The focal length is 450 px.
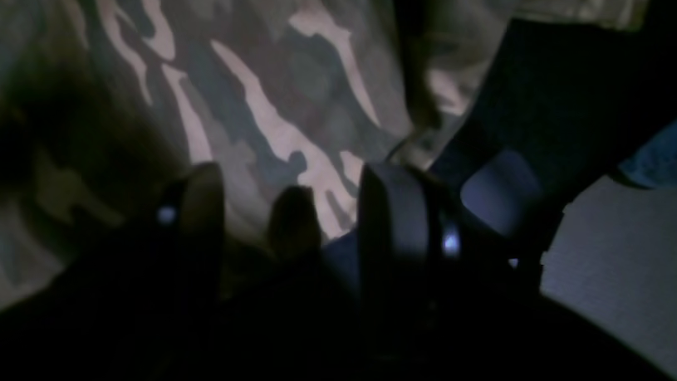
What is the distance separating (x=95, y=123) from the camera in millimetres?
160

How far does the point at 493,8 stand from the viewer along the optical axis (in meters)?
0.172

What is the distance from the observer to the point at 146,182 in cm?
16.2

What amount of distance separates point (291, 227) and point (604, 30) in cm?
14.9

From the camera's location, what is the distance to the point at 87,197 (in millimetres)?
160

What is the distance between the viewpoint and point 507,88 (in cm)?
18.8

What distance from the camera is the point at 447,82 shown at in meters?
0.169

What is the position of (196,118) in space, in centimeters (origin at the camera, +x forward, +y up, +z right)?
(16.4, 2.6, -5.2)

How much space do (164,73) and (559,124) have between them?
154mm

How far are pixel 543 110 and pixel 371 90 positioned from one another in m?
0.071

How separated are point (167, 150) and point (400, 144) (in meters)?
0.086

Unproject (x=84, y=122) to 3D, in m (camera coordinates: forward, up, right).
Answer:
(0.159, 0.025, -0.092)

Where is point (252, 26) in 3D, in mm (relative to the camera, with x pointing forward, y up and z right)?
(166, 59, -31)

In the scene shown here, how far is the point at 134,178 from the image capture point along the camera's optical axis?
6.39 inches

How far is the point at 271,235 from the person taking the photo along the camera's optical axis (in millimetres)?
164

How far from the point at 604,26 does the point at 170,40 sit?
0.169 m

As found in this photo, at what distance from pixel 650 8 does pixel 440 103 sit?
0.346 ft

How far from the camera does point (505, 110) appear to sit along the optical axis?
0.613 ft
